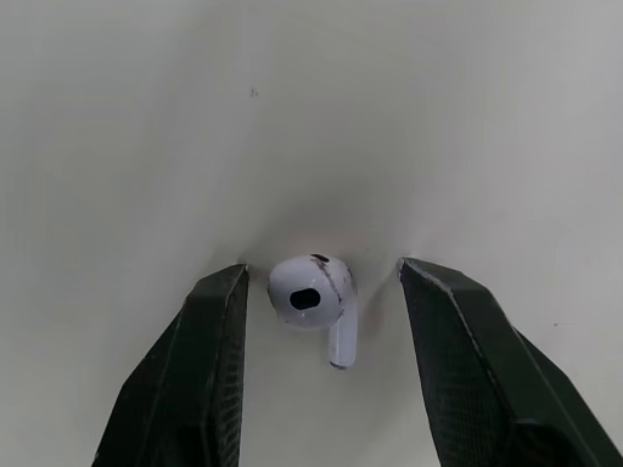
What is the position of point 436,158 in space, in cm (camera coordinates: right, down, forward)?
(2.5, -1.5, 9.4)

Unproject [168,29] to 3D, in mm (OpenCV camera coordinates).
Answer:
(-26, -38, 85)

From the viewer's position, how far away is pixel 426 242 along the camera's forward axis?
0.332 ft

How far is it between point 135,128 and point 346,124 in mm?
42

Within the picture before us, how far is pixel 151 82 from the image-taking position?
8.9 centimetres

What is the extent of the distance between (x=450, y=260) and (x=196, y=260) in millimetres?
55

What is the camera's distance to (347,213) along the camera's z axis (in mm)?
98

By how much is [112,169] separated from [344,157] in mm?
48

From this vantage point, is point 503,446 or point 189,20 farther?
point 189,20

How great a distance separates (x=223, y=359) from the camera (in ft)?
0.225

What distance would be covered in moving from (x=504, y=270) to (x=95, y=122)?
0.091 meters

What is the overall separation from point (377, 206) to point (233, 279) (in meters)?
0.034

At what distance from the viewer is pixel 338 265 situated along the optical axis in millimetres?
100

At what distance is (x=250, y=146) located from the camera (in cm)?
9.4

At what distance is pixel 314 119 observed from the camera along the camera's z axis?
0.092m

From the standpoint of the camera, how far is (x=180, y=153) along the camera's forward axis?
94 mm

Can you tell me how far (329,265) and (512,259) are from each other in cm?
4.0

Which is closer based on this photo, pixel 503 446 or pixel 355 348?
pixel 503 446

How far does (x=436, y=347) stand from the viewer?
0.081 meters

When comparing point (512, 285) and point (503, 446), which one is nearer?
point (503, 446)

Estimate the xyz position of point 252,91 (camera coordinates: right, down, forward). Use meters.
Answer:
(-0.011, -0.027, 0.090)
